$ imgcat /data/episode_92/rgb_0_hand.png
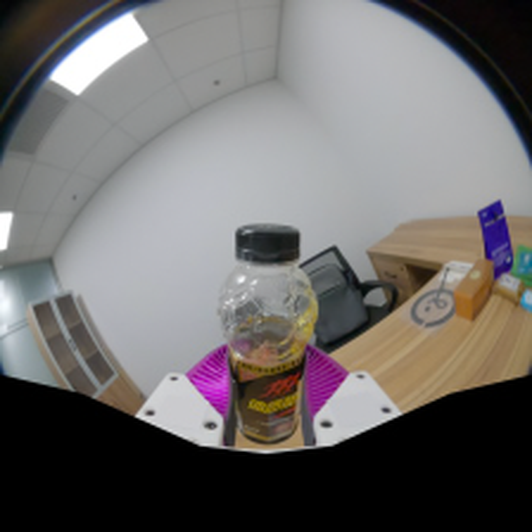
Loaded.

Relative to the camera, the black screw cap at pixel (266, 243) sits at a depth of 0.1 m.
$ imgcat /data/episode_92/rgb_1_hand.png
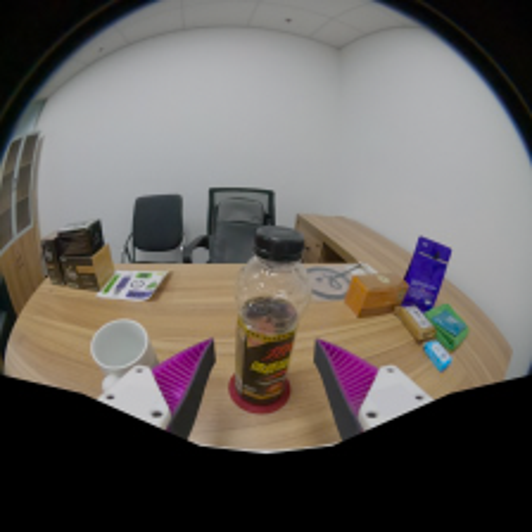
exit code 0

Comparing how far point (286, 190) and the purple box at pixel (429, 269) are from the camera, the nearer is the purple box at pixel (429, 269).
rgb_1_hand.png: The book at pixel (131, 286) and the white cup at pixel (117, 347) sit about 0.3 m from each other.
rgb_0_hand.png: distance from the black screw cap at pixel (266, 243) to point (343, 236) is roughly 1.7 m
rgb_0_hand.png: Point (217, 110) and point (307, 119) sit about 0.9 m from each other.
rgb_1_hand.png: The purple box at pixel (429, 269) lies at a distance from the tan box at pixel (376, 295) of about 0.2 m.
